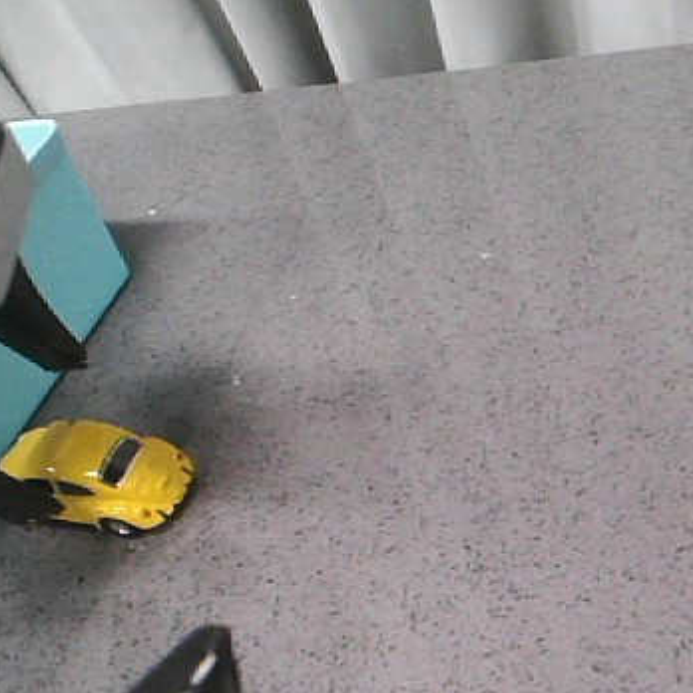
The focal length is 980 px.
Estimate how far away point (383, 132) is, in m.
0.643
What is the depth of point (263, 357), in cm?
52.3
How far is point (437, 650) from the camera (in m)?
0.378
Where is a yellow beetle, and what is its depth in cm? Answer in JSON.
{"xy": [118, 480], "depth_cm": 44.0}
